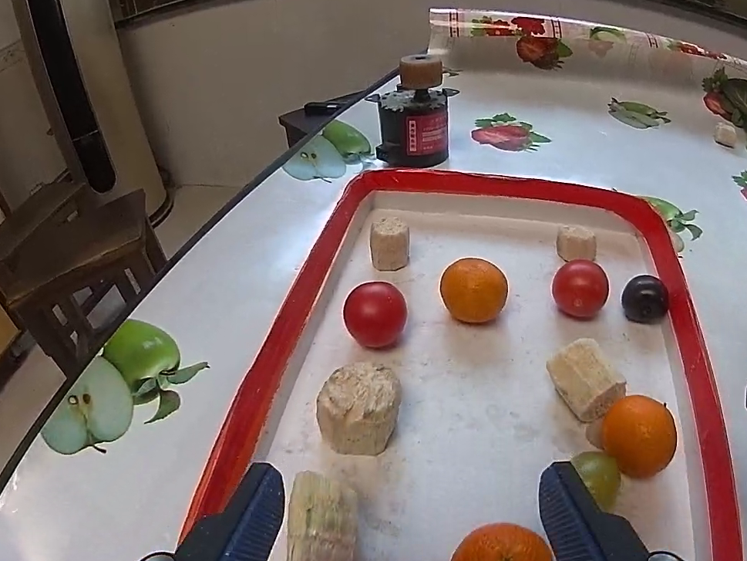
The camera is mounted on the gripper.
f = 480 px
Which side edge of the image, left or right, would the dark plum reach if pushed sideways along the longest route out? left
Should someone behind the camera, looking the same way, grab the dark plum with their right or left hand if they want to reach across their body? left
